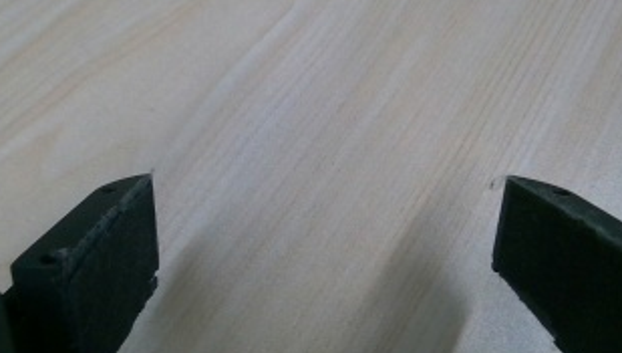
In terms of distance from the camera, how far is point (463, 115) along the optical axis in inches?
5.35

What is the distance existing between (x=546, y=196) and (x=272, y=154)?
0.231 feet

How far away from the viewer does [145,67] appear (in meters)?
0.135

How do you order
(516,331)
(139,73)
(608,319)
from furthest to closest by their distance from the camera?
(139,73) > (516,331) > (608,319)

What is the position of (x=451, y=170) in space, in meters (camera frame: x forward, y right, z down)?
(0.128, 0.040, -0.002)

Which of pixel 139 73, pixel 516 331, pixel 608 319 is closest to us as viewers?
pixel 608 319

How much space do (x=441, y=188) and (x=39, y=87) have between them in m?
0.124

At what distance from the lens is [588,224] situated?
2.92 inches

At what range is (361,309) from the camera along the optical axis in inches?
4.36

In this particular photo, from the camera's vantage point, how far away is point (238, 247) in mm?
115

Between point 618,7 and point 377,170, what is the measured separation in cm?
11.2

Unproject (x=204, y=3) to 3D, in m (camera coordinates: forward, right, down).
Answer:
(0.147, -0.037, -0.059)

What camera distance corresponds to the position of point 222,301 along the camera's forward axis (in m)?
0.109

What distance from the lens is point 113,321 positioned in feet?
0.241

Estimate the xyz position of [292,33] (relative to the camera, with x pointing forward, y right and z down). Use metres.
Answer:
(0.145, -0.006, -0.048)

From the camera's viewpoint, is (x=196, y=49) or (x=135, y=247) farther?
(x=196, y=49)

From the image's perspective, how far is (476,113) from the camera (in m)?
0.136

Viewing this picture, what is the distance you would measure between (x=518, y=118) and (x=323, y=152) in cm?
6.2

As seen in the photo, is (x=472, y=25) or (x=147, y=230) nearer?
(x=147, y=230)

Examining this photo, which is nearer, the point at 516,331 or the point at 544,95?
the point at 516,331

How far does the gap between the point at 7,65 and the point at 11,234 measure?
0.186ft

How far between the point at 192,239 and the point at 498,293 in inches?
3.18

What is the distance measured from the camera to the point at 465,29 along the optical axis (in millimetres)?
150
